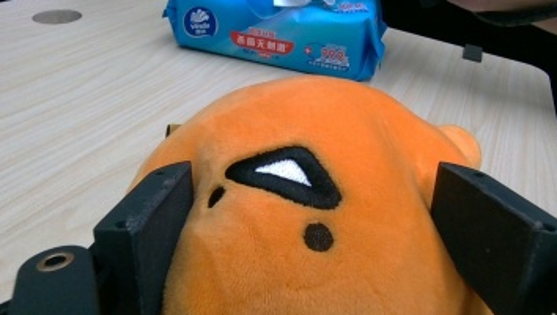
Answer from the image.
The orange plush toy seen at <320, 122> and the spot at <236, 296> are 48 millimeters apart.
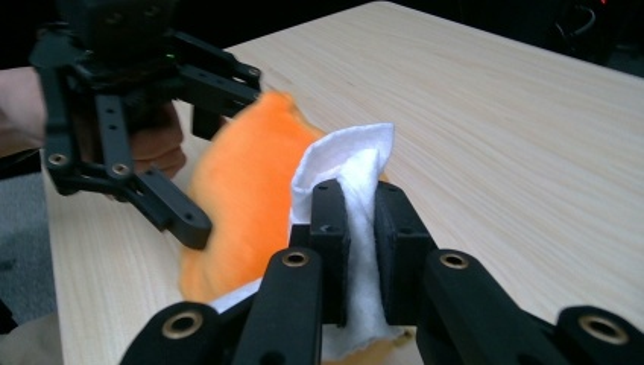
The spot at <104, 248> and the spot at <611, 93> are 524 millimeters apart.
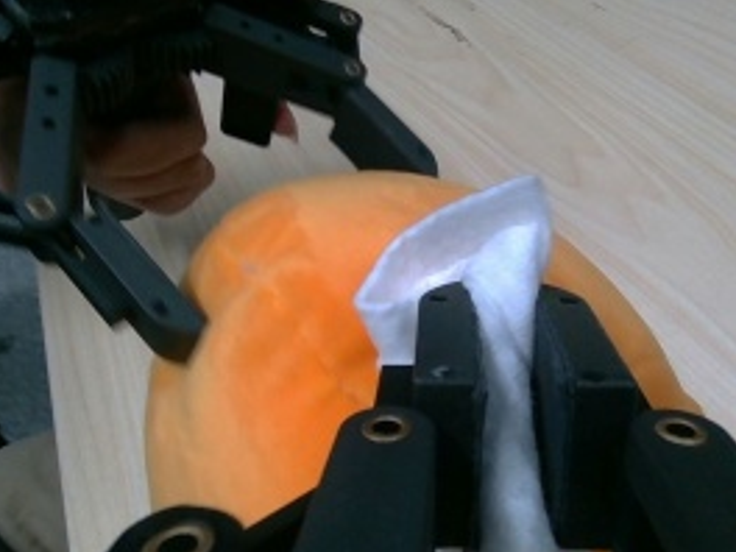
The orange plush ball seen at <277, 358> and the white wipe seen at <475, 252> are 42 millimeters apart.
